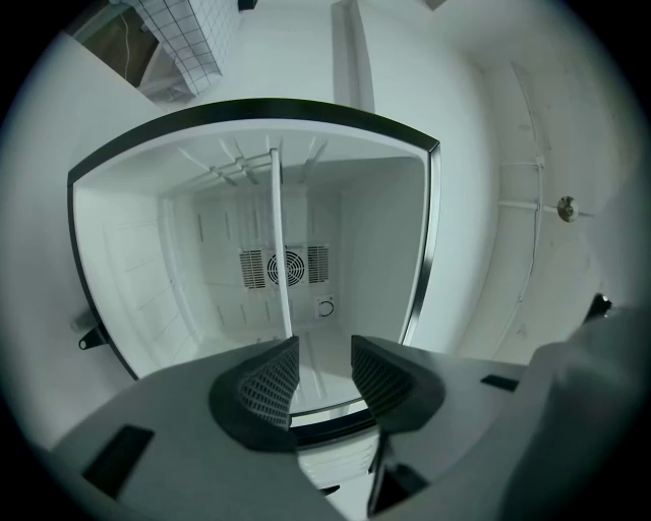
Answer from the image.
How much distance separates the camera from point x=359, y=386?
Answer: about 8.4 centimetres
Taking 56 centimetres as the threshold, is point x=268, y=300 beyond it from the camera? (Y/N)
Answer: N
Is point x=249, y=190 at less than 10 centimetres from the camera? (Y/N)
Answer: N
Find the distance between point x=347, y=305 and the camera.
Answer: about 35.3 centimetres
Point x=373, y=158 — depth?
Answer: about 14.8 centimetres
